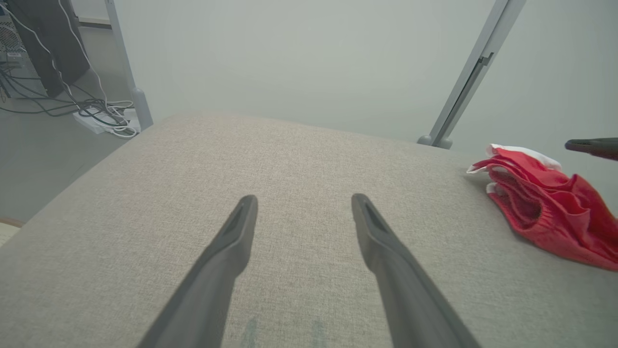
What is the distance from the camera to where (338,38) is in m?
0.618

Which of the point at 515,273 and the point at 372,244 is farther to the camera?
the point at 515,273

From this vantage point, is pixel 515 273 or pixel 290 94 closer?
pixel 515 273

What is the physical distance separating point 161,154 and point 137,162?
0.029m

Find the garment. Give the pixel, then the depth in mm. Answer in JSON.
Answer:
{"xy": [546, 208], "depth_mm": 239}

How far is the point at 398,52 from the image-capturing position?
2.045 feet

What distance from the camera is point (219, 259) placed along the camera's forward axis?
7.0 cm

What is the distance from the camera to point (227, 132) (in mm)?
375

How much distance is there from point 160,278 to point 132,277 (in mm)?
23

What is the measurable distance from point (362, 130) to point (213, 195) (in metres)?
0.620

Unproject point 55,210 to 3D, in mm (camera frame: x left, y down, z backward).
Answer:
(261, 27, -232)

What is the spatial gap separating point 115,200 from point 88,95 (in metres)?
1.428

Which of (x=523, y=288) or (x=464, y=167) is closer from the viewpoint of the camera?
(x=523, y=288)

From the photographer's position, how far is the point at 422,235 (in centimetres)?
24.4

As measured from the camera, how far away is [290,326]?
16.9cm

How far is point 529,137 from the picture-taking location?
73.5 centimetres

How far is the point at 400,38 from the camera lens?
604 mm

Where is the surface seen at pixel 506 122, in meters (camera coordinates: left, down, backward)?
(-0.624, -0.194, -0.717)
